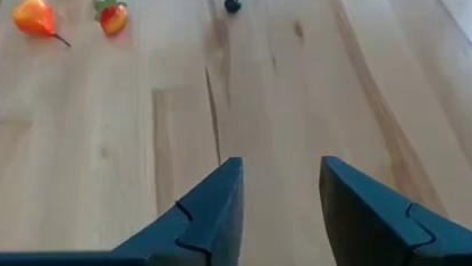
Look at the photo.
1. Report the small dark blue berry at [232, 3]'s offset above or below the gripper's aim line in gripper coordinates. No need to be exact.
3 cm up.
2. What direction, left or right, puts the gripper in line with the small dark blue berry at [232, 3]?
Left.
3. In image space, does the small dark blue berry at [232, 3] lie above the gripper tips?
Yes.
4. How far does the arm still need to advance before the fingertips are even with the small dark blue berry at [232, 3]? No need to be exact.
24 cm.
